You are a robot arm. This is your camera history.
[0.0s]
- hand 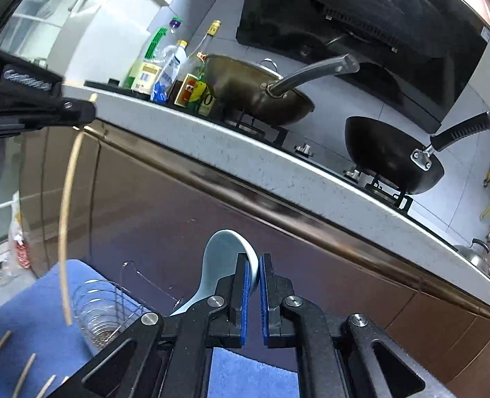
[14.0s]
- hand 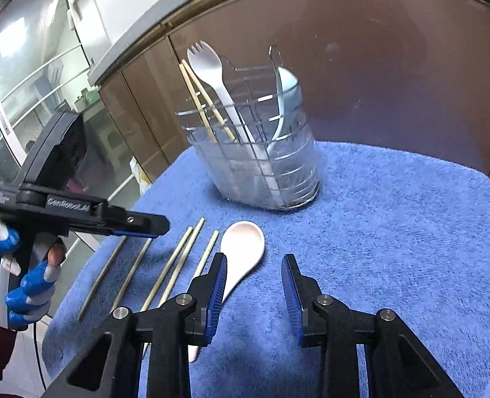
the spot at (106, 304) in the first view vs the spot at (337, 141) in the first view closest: The spot at (106, 304) in the first view
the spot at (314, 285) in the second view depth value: 0.085 meters
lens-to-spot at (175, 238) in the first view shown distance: 0.283 meters
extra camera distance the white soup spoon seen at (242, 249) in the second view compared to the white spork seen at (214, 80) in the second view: 0.030 meters
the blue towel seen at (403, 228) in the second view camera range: 0.170 meters
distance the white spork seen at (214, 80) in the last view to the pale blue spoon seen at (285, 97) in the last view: 0.072 meters
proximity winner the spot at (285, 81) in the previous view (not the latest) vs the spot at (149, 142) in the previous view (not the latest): The spot at (149, 142) in the previous view (not the latest)
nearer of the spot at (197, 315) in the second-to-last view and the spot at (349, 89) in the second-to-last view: The spot at (197, 315) in the second-to-last view
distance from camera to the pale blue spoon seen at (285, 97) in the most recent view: 0.157 meters
